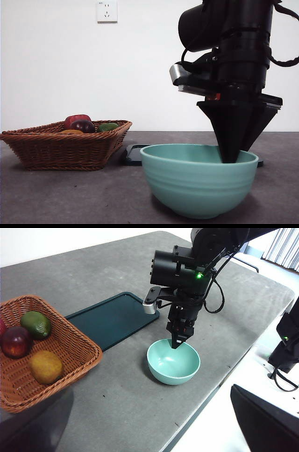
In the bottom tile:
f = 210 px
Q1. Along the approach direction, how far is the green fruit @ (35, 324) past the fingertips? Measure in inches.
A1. The green fruit @ (35, 324): 14.1in.

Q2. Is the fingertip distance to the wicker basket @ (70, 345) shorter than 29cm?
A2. no

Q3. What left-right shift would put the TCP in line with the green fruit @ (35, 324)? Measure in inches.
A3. Maybe 10.4in left.

